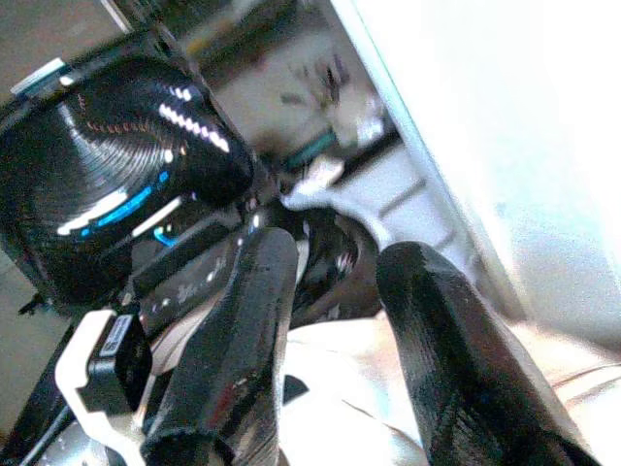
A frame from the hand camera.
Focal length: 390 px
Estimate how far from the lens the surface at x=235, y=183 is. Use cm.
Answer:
72.5 centimeters.
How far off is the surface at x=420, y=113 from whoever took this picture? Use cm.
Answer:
Approximately 33.7 centimeters.
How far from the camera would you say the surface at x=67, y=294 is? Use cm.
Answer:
72.7 centimeters.
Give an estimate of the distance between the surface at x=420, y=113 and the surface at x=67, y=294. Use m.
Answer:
About 0.708 meters apart.
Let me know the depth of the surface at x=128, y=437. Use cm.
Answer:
The surface at x=128, y=437 sits about 21.1 centimeters away.
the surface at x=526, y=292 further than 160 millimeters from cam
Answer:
yes
